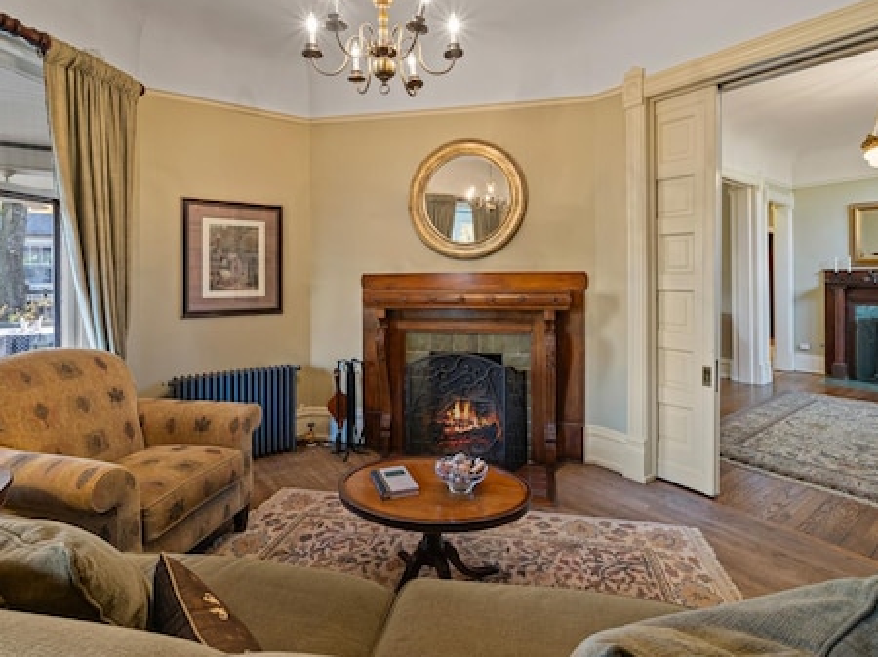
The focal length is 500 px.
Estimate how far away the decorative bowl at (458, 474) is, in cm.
213.5
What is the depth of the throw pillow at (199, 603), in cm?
93.9
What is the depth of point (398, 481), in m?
2.170
